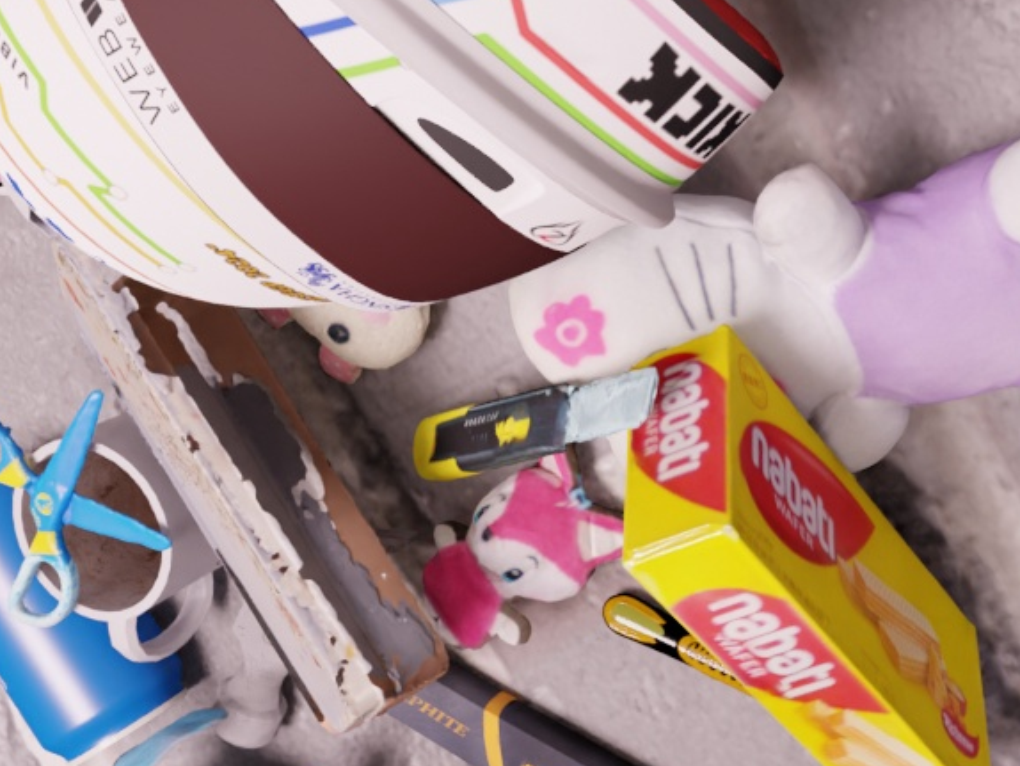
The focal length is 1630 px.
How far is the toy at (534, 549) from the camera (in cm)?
69.3
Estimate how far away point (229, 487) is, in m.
0.629
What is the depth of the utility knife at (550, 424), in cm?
61.6
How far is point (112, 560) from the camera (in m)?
0.709
